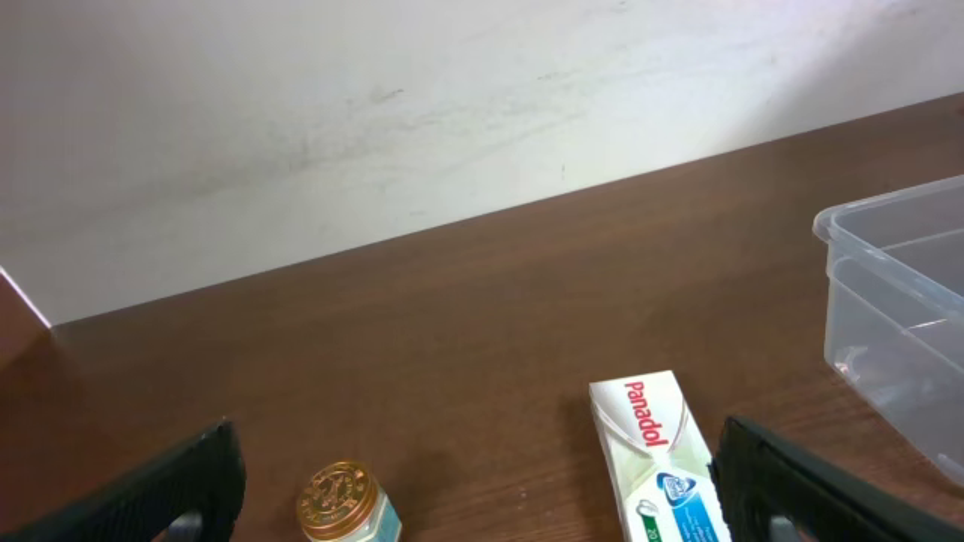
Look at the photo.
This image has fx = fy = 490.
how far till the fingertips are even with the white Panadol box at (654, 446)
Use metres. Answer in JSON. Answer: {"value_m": 0.115}
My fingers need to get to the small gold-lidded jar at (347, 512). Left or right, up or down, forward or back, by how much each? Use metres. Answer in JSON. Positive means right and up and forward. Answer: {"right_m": -0.064, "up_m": -0.131, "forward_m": 0.086}
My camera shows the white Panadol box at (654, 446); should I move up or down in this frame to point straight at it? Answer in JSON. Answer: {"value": "down"}
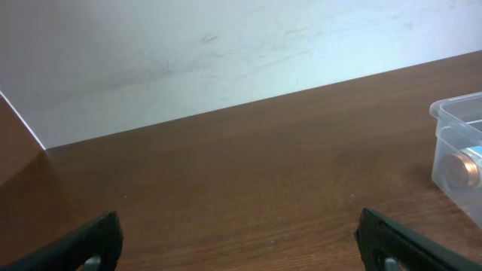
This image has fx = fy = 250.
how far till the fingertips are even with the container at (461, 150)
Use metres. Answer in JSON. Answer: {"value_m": 0.132}
